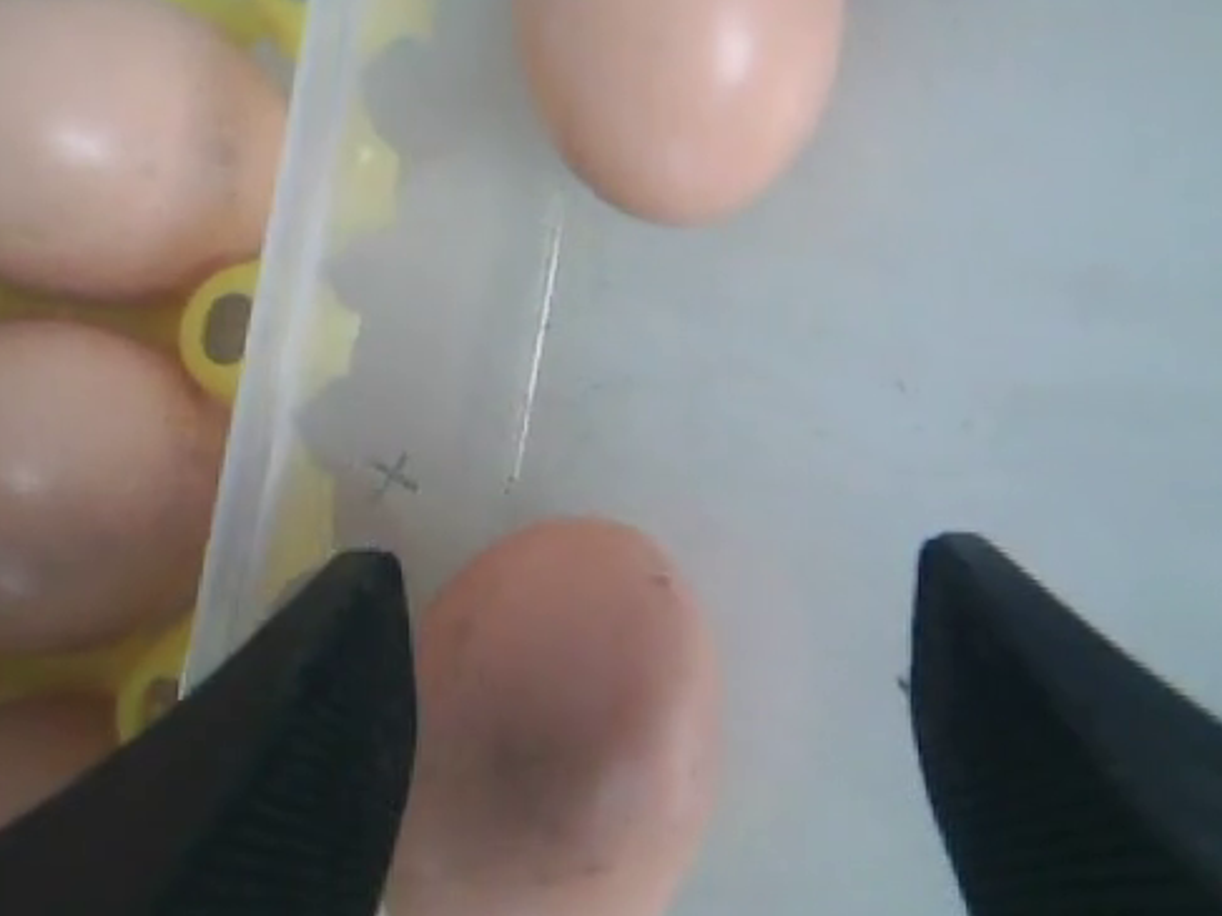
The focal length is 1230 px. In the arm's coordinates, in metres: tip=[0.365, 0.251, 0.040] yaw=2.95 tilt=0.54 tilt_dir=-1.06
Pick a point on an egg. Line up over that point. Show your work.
Egg: pixel (563, 713)
Spot straight below the gripper: (794, 547)
Gap right in the image ~ -0.016 m
Gap up in the image ~ -0.012 m
Image right, in the arm's axes = (cos(yaw), sin(yaw)) = (cos(2.95), sin(2.95)) = (-0.982, 0.190)
Image up, in the arm's axes = (-sin(yaw), cos(yaw)) = (-0.190, -0.982)
Move = gap right * image right + gap up * image up = -0.016 * (-0.982, 0.190) + (-0.012) * (-0.190, -0.982) = (0.018, 0.009) m
Goal = tip + move = (0.365, 0.251) + (0.018, 0.009) = (0.383, 0.260) m
Distance to move = sqrt(0.018**2 + 0.009**2) = 0.02012 m
Lined up already (within 0.02 m)? 0.02012 >= 0.02, so no
